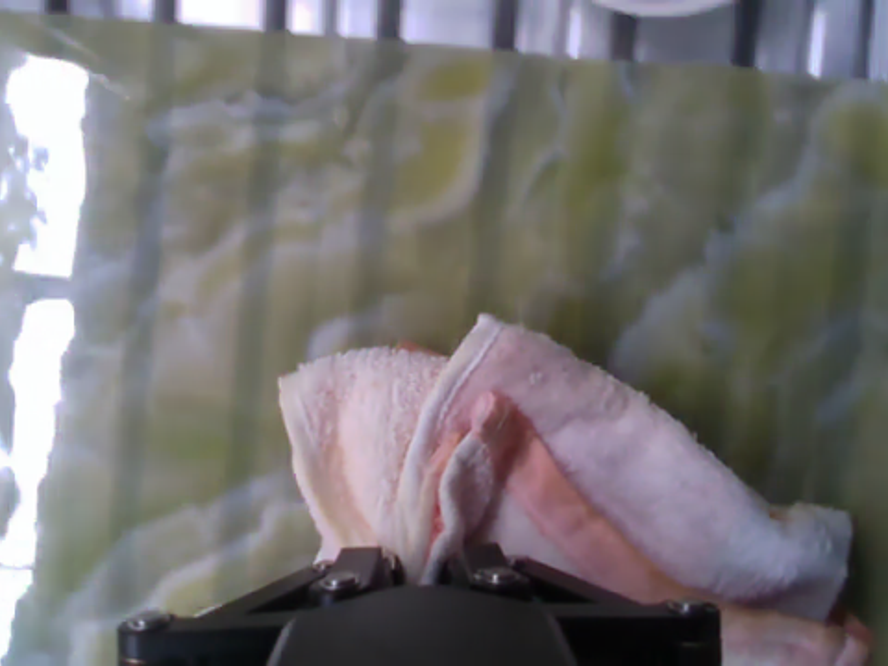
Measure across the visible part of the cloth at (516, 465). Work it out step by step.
Actual size ≈ 14.9 cm
Edges: (281, 404), (845, 551)
Apparent size = sqrt((845 - 281)^2 + (551 - 404)^2) = 583 px
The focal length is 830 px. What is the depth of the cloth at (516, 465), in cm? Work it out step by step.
Distance from the camera = focal length * actual size / apparent size = 830 * 14.9 / 583 = 21.2 cm
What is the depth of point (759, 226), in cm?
28.2
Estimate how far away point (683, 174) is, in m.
0.284
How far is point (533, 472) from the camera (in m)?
0.196
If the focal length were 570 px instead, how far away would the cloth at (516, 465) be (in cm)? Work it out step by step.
Distance from the camera = focal length * actual size / apparent size = 570 * 14.9 / 583 = 14.6 cm
